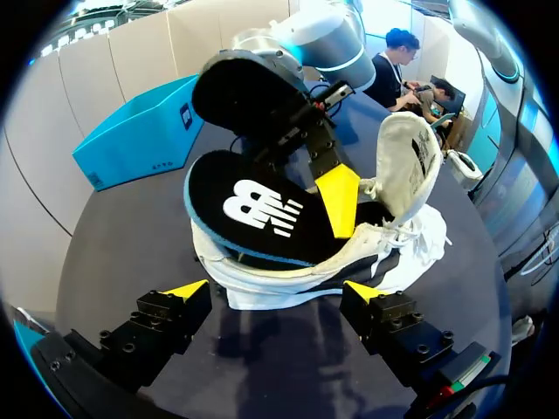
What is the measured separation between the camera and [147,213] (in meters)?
0.260

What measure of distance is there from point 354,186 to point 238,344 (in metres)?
0.181

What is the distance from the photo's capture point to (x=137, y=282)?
18.8 centimetres

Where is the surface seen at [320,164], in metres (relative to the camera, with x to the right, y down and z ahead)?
(0.029, -0.033, 0.118)

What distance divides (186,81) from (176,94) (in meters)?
0.286

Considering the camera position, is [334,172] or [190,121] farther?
[190,121]

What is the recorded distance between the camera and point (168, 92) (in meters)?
0.454

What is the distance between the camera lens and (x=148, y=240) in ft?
0.749

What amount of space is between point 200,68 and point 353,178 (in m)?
2.663

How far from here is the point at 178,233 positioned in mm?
235

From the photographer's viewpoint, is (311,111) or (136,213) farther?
(136,213)

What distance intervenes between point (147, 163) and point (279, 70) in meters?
0.320

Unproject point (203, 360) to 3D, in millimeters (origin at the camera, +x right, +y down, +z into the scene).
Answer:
(-79, 156, 137)

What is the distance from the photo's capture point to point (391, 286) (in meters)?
0.151

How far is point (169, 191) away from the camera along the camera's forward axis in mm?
289

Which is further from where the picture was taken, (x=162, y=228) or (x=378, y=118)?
(x=378, y=118)

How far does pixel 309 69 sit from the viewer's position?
153.9 cm
